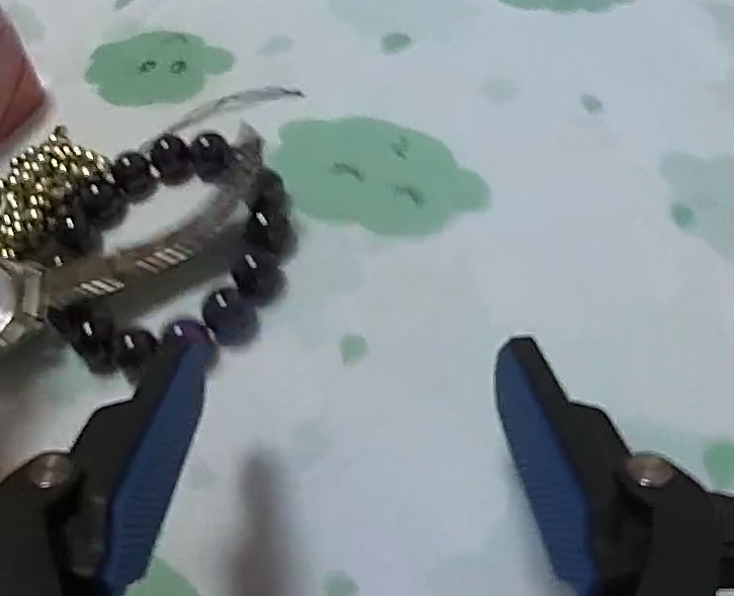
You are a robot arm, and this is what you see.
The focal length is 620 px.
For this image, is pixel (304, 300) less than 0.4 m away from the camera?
Yes.
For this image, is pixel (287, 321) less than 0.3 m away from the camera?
Yes.
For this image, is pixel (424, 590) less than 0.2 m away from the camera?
Yes.
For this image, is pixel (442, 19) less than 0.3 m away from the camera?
Yes.
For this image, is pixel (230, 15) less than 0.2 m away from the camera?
No.
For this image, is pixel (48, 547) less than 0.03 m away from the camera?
No.
